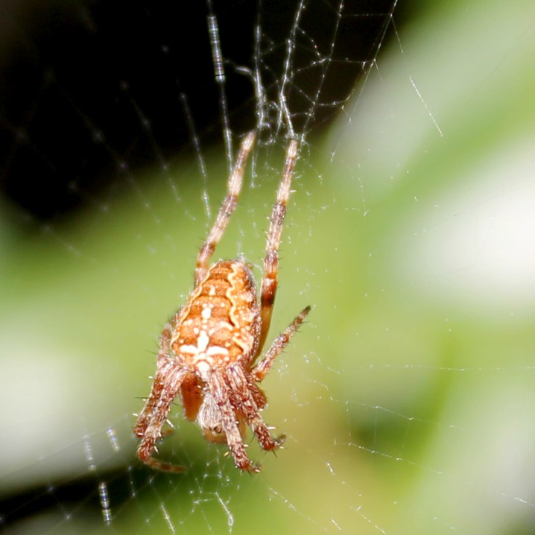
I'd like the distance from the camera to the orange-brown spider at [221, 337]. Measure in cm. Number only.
9.8
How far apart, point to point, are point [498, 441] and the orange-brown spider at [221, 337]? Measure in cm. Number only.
3.1
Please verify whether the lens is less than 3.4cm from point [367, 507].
no
